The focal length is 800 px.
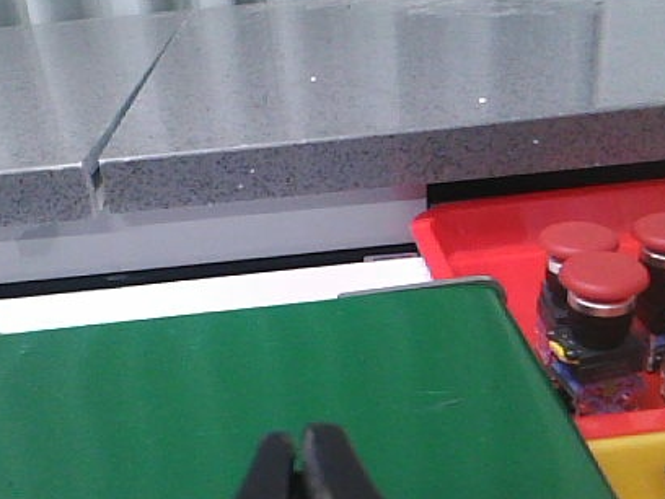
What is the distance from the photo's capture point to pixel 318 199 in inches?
21.55

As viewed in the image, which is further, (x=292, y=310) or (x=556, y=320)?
(x=556, y=320)

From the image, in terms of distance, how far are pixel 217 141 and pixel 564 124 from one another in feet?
0.733

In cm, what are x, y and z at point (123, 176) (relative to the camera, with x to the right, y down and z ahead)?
(-13.6, -4.7, 51.7)

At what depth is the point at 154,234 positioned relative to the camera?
0.552 metres

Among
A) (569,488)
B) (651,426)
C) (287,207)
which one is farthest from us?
(287,207)

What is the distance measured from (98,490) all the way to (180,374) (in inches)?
2.74

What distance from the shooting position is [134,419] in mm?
310

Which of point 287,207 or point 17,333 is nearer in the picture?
point 17,333

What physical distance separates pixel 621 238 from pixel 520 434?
312 mm

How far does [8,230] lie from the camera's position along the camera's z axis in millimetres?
539

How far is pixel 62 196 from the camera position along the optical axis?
1.699 feet

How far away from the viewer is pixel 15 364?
351 mm

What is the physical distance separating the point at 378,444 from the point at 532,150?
0.978ft

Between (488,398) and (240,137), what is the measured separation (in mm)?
288

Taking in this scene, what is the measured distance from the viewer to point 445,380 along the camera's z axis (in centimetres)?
31.9

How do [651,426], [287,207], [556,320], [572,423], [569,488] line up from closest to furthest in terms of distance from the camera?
[569,488] < [572,423] < [651,426] < [556,320] < [287,207]

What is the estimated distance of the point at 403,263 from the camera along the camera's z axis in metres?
0.561

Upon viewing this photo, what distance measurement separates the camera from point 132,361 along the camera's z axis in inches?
13.64

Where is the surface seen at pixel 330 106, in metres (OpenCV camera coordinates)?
(-0.002, -0.103, 0.582)

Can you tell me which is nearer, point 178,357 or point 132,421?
point 132,421

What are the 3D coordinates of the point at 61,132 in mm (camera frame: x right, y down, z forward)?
(-195, -84, 573)
